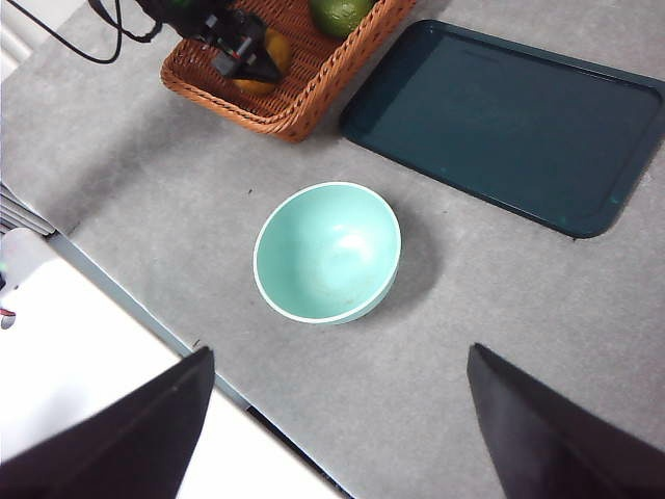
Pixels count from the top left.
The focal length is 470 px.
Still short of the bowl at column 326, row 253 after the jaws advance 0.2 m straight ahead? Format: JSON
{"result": true}

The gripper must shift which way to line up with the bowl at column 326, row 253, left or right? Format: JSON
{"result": "left"}

